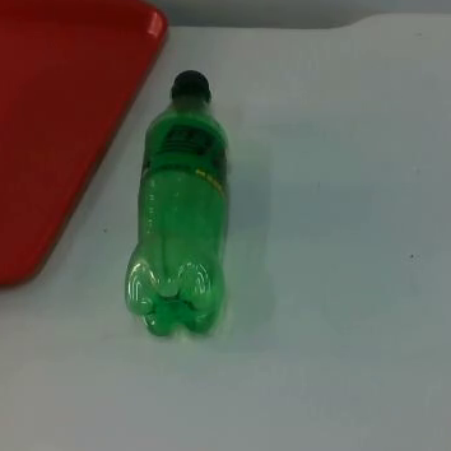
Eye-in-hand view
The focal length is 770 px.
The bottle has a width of 57 millimeters.
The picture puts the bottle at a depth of 460 millimeters.
